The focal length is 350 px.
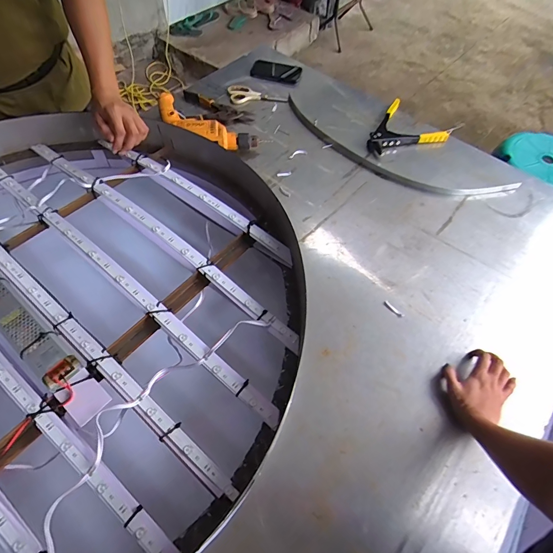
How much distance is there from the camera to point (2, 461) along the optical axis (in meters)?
0.492

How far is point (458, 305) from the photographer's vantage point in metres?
0.743

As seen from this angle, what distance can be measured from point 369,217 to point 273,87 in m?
0.604

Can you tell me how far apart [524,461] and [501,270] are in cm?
47.1

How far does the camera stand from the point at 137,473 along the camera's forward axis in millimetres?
563

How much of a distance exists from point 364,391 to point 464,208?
0.561m

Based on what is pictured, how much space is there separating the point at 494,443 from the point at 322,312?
34.1 cm

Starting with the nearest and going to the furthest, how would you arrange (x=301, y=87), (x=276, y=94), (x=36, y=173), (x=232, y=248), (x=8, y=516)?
1. (x=8, y=516)
2. (x=232, y=248)
3. (x=36, y=173)
4. (x=276, y=94)
5. (x=301, y=87)

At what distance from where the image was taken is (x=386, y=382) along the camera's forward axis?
0.656 meters

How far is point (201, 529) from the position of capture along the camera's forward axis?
463 mm

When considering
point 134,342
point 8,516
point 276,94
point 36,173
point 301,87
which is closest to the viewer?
point 8,516

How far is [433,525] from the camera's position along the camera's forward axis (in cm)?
54.6

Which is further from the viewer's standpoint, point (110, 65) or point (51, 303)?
point (110, 65)

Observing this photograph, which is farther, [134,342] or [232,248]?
[232,248]

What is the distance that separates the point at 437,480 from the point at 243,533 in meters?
0.323

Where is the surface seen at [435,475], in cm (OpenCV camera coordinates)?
(26.1, 32.8, 58.0)

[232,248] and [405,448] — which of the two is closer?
[405,448]

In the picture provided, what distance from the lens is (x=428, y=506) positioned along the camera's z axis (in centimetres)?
55.7

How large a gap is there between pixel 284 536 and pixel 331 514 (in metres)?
0.078

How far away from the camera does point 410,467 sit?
584 mm

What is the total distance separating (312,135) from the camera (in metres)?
1.037

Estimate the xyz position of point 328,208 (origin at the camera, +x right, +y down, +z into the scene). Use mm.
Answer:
(131, -172, 889)

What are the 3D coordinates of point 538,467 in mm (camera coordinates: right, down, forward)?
(308, 225, 415)
